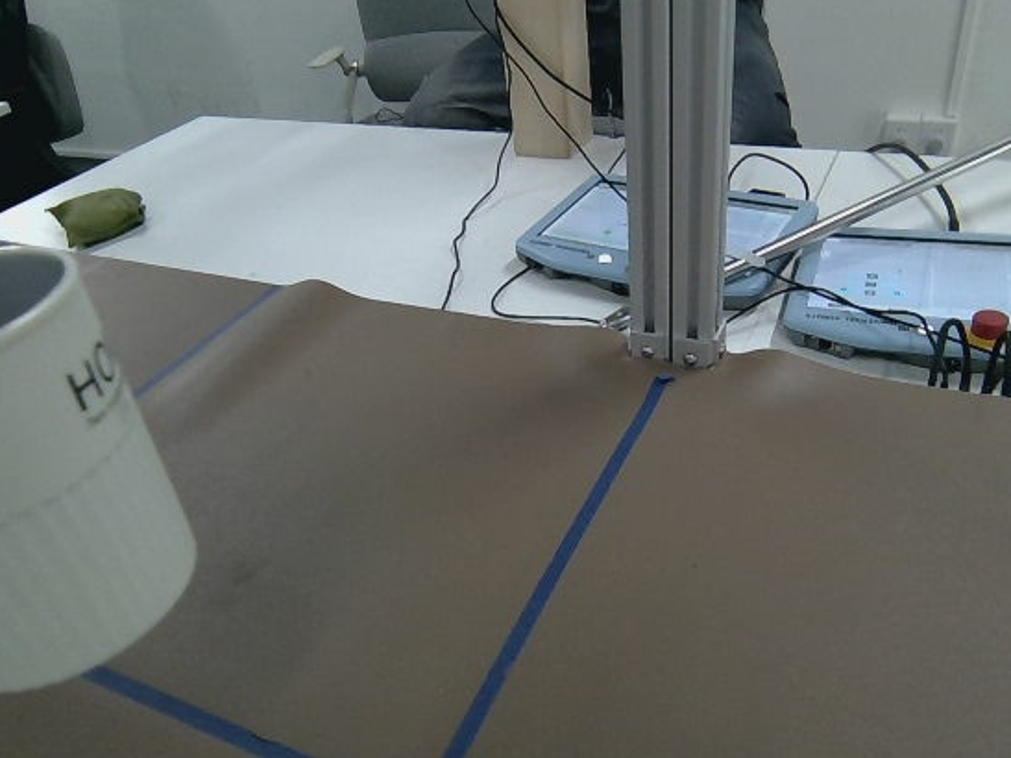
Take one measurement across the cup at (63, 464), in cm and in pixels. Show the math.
Actual size ≈ 12.9 cm
Edges: (63, 254), (63, 677)
Size in pixels = 677 - 254 = 423 px
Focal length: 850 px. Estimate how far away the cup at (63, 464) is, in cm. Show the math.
Depth = focal length · actual size / size in pixels = 850 · 12.9 / 423 = 25.9 cm
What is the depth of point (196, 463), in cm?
60.8
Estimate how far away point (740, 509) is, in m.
0.514
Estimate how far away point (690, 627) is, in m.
0.448
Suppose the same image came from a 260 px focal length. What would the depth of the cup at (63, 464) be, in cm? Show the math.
Depth = focal length · actual size / size in pixels = 260 · 12.9 / 423 = 7.9 cm
